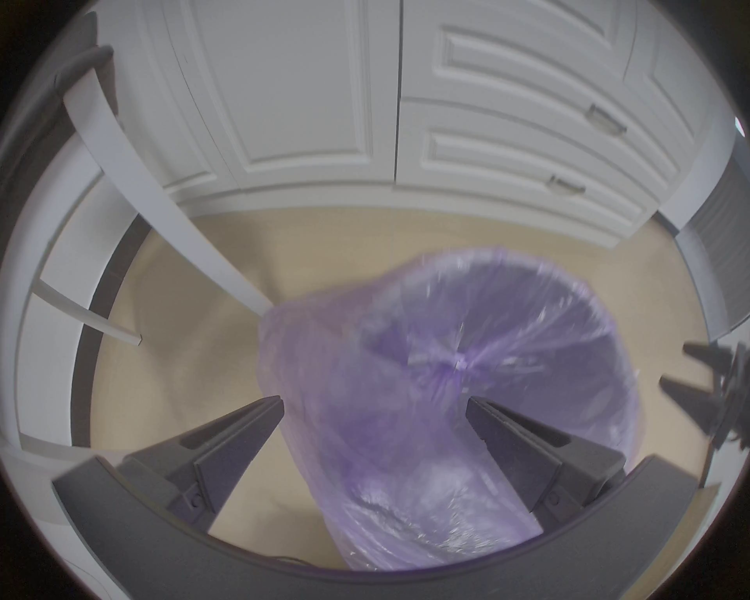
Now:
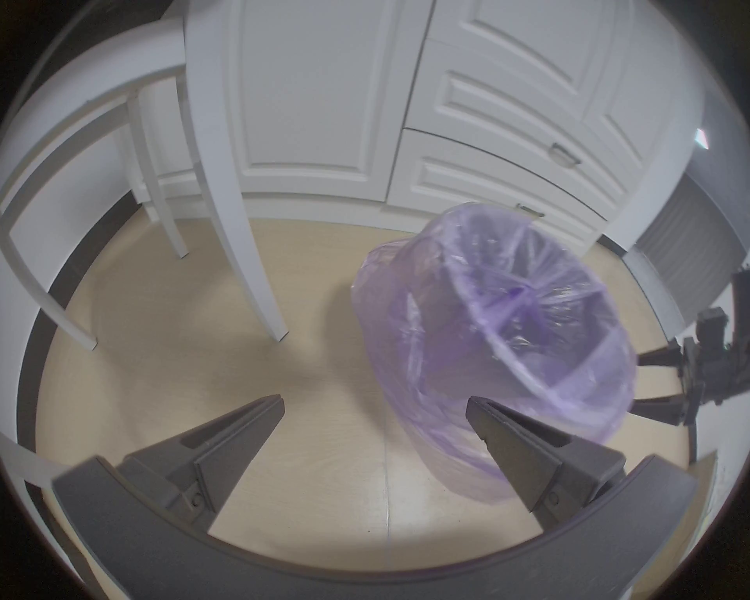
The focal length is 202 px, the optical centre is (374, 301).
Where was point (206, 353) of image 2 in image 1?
[229, 347]
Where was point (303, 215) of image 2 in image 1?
[313, 202]
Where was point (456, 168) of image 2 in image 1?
[471, 138]
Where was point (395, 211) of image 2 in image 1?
[407, 191]
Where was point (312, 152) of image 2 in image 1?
[307, 141]
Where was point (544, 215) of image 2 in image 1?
[584, 189]
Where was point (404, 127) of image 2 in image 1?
[401, 98]
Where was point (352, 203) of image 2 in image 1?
[359, 186]
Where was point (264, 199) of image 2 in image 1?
[272, 191]
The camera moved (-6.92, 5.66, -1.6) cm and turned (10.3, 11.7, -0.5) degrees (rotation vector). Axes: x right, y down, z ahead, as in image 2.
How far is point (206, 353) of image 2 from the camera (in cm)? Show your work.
Match in image 1: (229, 347)
Lens distortion: too large to triangulate
Depth ≈ 27.6 cm
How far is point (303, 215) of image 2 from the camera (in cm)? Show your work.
Match in image 1: (313, 202)
Lens distortion: too large to triangulate
Depth ≈ 50.3 cm
